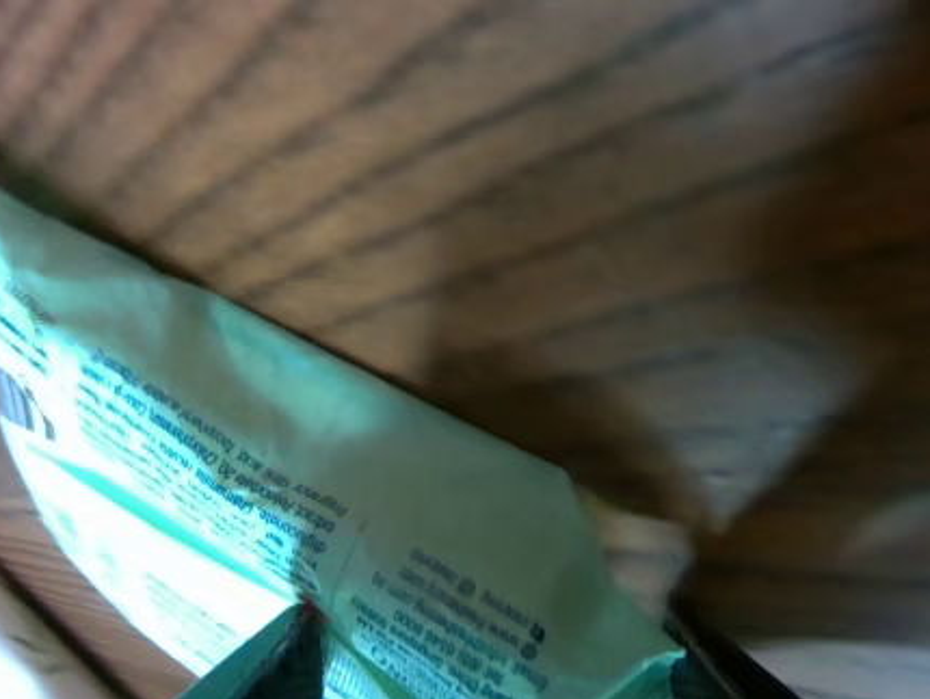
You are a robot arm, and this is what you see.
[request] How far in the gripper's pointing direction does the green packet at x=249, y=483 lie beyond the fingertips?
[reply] Approx. 0.013 meters
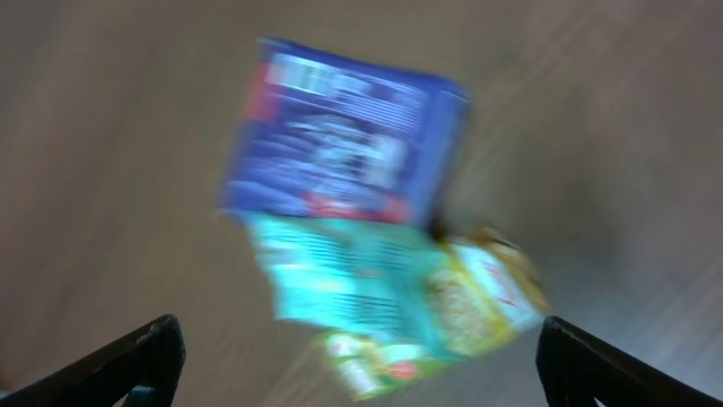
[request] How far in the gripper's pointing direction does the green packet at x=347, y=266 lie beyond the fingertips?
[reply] Approx. 0.102 meters
